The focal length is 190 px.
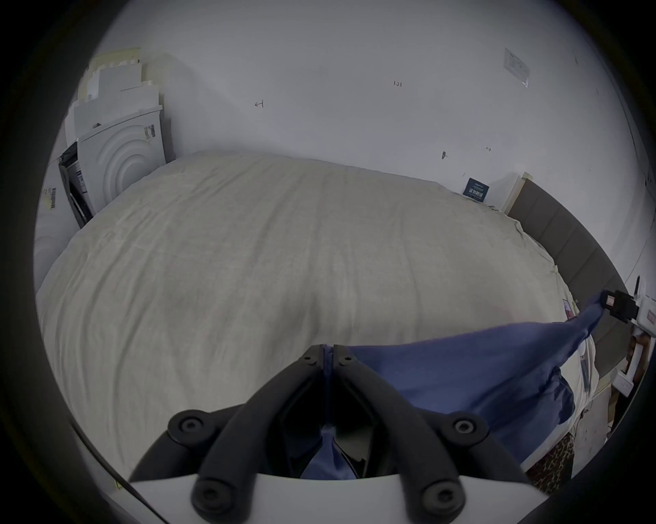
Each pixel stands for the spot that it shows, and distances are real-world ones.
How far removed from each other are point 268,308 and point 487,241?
2.321 ft

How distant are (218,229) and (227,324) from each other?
223 millimetres

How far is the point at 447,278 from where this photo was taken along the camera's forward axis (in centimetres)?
36.4

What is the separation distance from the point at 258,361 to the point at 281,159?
32.60 inches

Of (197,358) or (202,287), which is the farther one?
(202,287)

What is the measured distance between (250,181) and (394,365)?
62.5 centimetres

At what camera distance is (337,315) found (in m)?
0.274

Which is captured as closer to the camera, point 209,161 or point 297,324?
point 297,324

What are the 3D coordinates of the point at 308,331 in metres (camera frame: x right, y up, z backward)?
(-0.027, -0.094, -0.252)

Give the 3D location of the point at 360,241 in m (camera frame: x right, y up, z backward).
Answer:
(0.067, 0.044, -0.400)

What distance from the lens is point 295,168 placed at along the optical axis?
0.695 metres

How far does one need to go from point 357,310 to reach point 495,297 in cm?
36.2

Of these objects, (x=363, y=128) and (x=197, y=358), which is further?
(x=363, y=128)

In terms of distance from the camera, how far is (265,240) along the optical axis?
0.360 m

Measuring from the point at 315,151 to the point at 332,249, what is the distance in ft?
2.461

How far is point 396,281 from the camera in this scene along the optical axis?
0.337 metres

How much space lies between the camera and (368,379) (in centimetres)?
7.2

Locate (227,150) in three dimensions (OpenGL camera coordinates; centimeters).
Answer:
(-56.5, 62.9, -87.5)

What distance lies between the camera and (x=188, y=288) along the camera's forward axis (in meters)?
0.259

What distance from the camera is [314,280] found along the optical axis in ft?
1.026

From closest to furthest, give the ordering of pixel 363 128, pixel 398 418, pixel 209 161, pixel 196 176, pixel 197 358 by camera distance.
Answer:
pixel 398 418 < pixel 197 358 < pixel 196 176 < pixel 209 161 < pixel 363 128

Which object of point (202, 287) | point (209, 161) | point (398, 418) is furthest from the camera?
point (209, 161)

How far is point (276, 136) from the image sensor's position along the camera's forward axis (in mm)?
832
